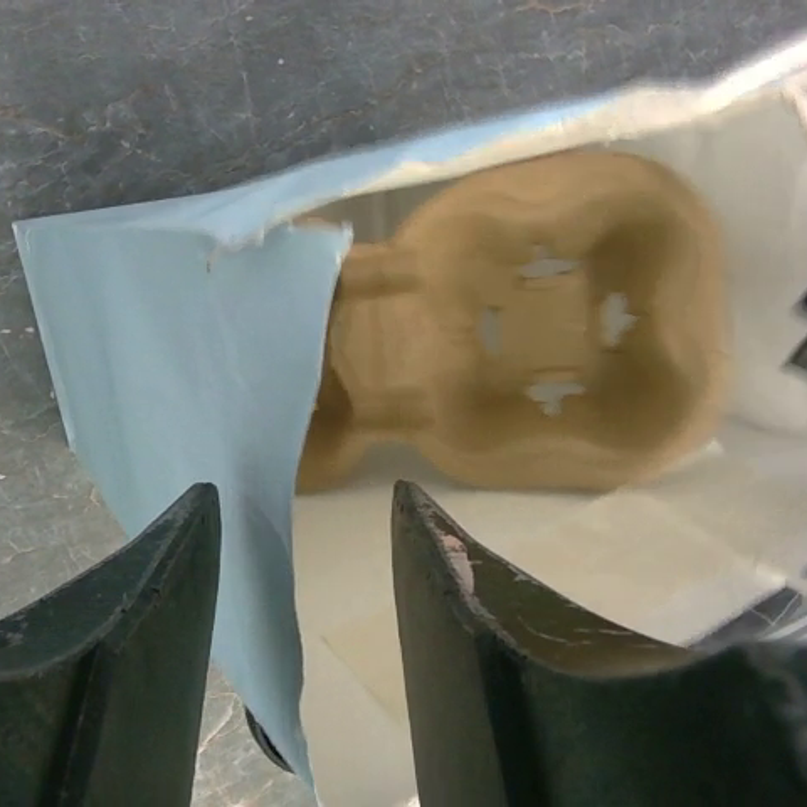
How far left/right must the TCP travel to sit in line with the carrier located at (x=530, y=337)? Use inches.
From here, 2.9 in right.
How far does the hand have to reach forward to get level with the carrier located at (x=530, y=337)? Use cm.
The carrier located at (x=530, y=337) is 8.7 cm ahead.
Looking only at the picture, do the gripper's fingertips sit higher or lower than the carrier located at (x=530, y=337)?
In the picture, the gripper's fingertips appear lower than the carrier located at (x=530, y=337).
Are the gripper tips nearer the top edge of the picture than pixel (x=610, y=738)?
Yes.
